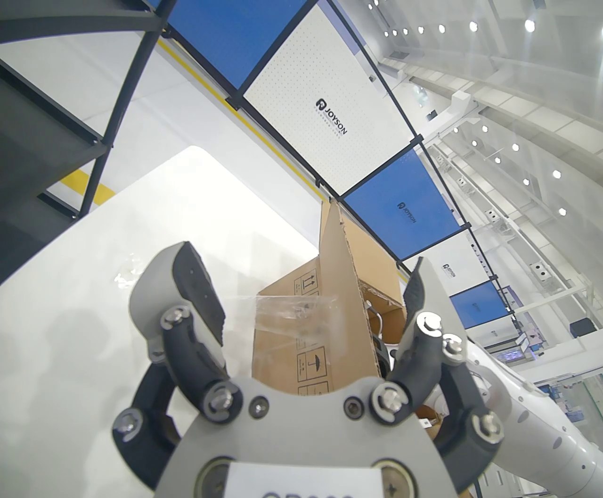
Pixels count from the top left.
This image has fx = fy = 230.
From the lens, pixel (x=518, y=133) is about 434.9 cm away.
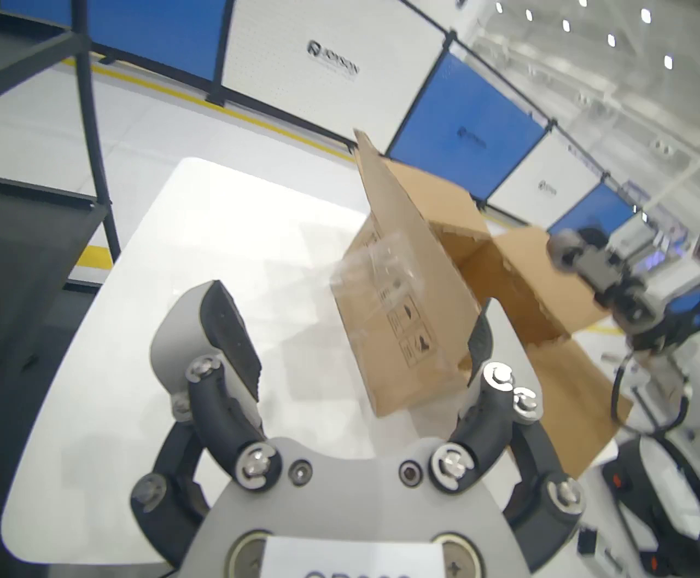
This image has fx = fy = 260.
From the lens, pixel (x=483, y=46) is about 320.1 cm away.
